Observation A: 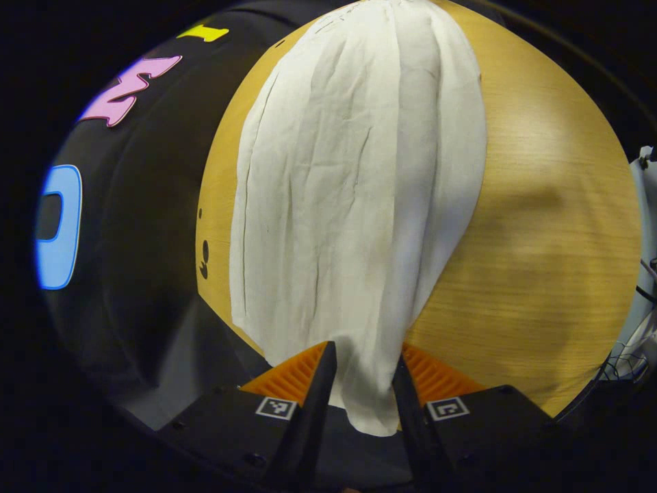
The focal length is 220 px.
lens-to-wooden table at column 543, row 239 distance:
6.9 centimetres
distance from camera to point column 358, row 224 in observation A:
14.3 centimetres
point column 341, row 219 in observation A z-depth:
15.5 centimetres
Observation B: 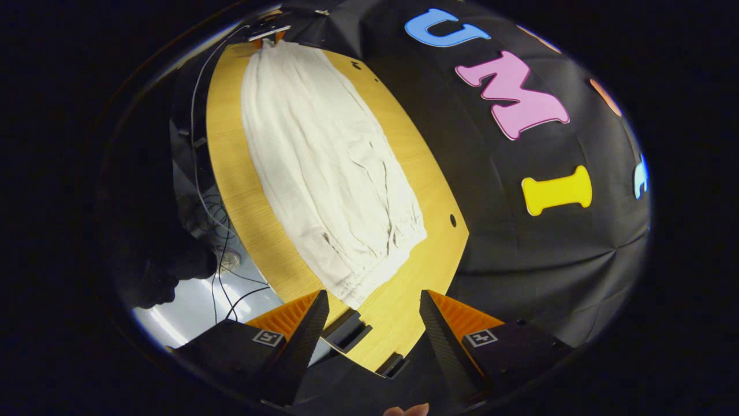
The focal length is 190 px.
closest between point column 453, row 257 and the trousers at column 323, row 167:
the trousers at column 323, row 167
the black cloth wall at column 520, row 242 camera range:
62.1 centimetres
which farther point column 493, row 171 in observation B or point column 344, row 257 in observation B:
point column 493, row 171 in observation B
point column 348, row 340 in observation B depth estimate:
23.9 centimetres
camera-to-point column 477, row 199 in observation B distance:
72.1 centimetres
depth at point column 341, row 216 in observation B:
30.8 centimetres
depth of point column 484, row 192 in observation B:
68.1 centimetres
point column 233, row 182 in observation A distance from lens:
34.0 centimetres
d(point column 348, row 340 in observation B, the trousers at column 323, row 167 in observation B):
34.0 centimetres
